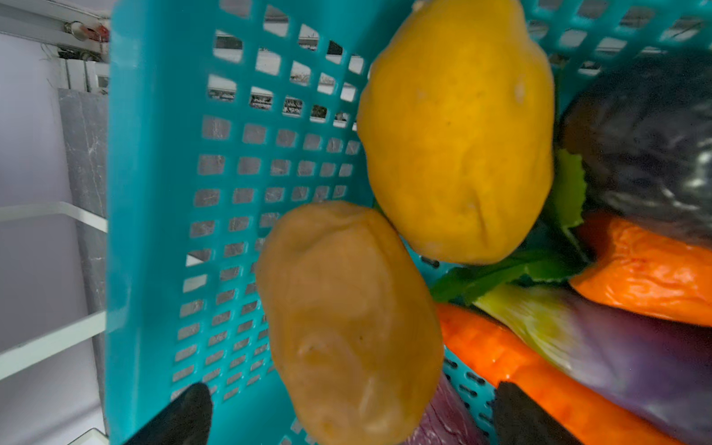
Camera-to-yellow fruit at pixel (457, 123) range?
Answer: The photo places the yellow fruit at pixel (457, 123) at a depth of 0.079 m.
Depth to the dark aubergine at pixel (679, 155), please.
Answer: The camera is separated from the dark aubergine at pixel (679, 155) by 0.071 m.
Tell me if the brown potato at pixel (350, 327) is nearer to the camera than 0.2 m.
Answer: yes
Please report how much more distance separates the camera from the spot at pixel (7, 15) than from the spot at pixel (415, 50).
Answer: How much farther the spot at pixel (7, 15) is than the spot at pixel (415, 50) from the camera: 0.163 m.
